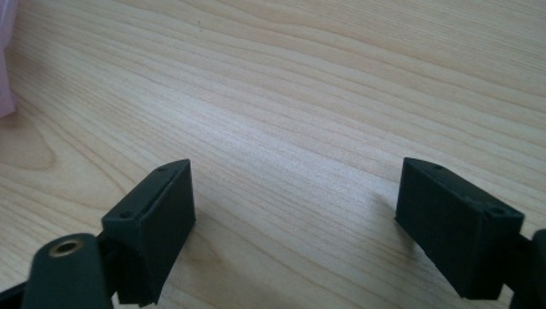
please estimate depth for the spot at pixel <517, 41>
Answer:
roughly 153 mm
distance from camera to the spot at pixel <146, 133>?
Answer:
roughly 122 mm
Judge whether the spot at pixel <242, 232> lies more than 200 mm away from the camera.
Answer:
no
